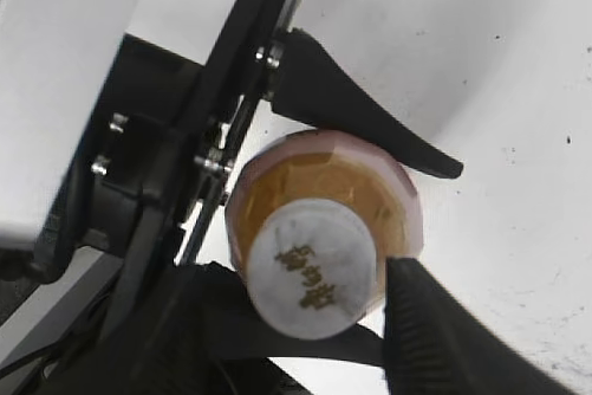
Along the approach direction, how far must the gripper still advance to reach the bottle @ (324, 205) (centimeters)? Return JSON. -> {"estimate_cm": 1.3}
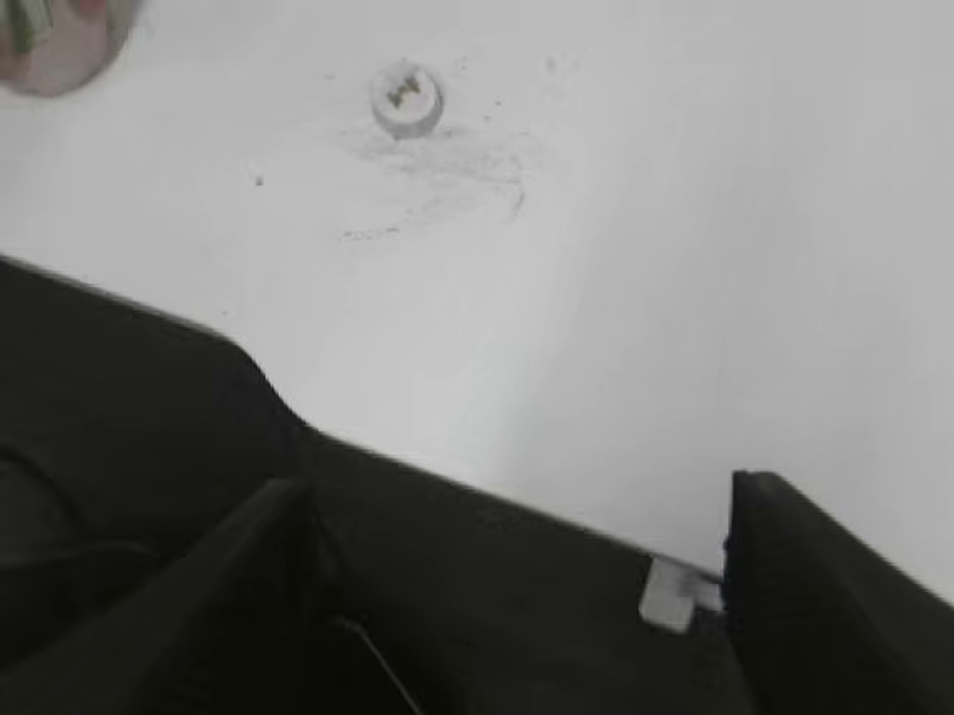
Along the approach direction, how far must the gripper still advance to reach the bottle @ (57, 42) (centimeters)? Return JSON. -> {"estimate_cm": 26.3}
